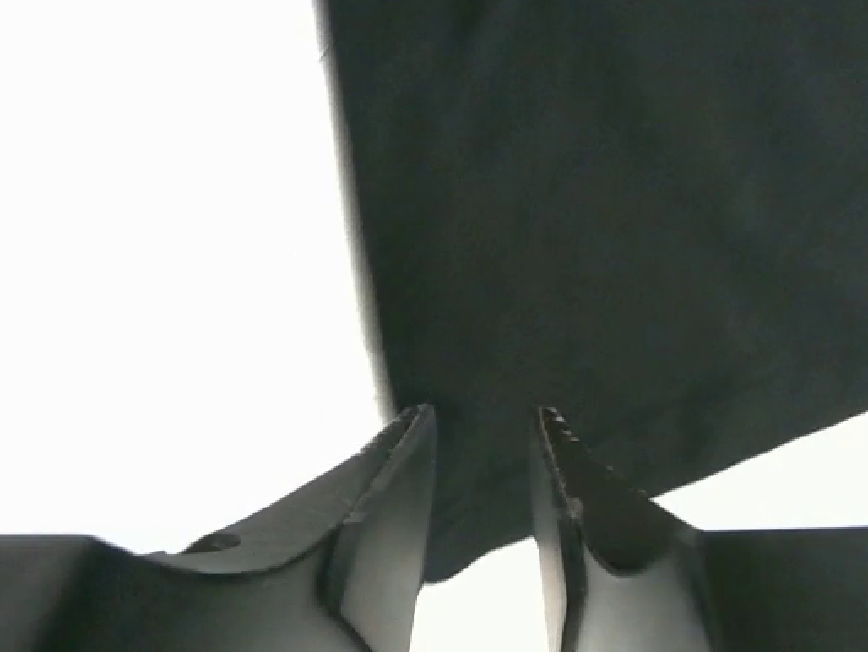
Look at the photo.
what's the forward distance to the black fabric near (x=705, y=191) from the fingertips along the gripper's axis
7 cm.

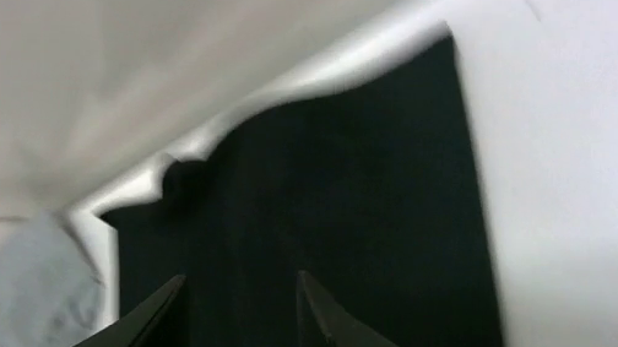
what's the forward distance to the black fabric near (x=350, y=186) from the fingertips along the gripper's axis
13 cm.

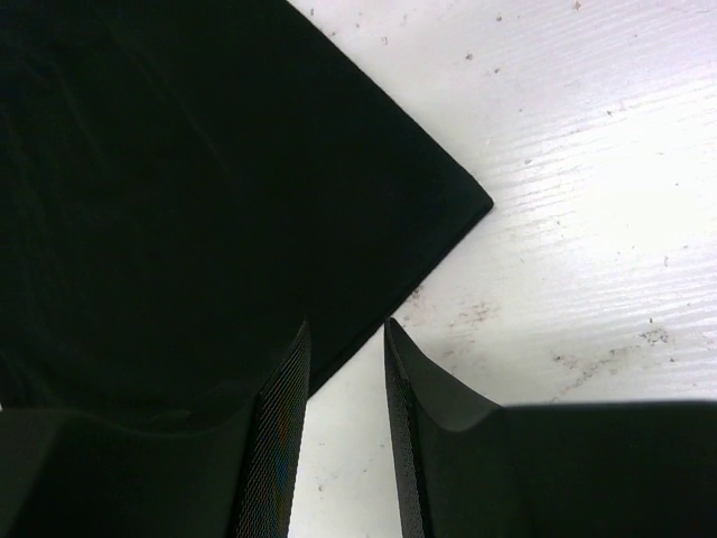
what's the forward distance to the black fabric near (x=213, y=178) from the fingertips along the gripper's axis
13 cm.

